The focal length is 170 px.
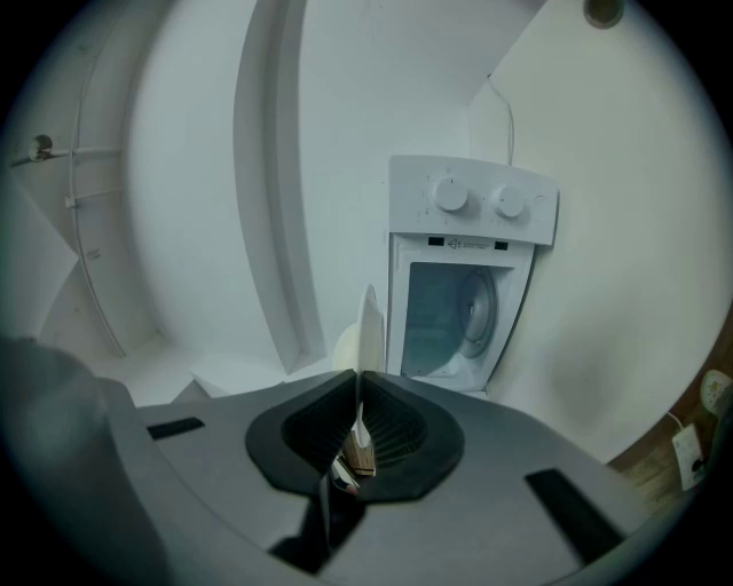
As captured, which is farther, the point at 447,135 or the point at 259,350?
the point at 259,350

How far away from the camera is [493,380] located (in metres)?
0.316

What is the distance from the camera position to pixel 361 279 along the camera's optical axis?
645 mm

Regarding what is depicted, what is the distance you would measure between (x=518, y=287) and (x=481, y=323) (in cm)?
12.0

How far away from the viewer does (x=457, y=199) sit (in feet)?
0.540

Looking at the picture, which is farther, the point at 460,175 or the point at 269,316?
the point at 269,316

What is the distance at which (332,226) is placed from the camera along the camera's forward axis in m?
0.580

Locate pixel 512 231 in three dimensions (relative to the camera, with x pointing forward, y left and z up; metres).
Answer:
(0.177, -0.190, 0.074)

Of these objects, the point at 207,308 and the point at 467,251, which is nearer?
the point at 467,251

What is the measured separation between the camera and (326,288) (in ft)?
2.255

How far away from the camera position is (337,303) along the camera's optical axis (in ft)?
2.323

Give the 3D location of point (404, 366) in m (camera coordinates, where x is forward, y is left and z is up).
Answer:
(0.411, -0.101, -0.197)

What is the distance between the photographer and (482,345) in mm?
311

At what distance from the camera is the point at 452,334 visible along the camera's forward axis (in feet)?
1.687

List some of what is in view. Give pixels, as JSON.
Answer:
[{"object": "plate", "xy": [370, 327]}]

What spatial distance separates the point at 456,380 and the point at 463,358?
0.201 feet

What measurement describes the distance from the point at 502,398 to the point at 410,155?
0.460 meters

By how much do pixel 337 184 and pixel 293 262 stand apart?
342 mm
